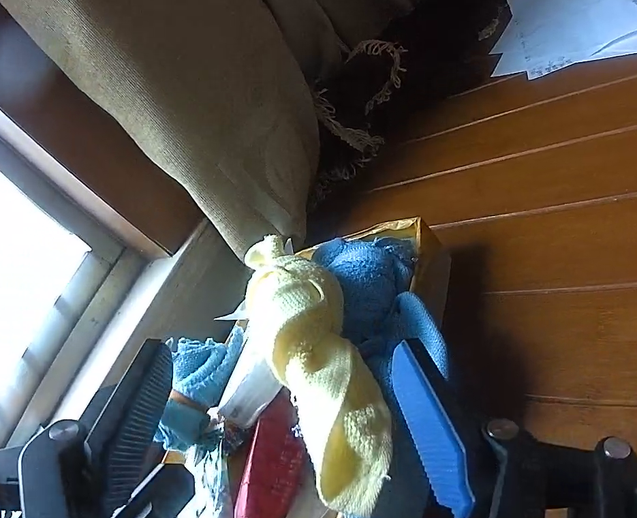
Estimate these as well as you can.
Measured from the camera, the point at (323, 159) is 48.6 cm away.
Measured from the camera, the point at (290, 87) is 41.8 cm away.
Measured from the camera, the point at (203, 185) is 36.3 cm away.
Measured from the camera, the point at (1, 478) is 5.8 cm away.
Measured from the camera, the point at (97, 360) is 39.8 cm away.
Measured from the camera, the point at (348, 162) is 47.7 cm away.
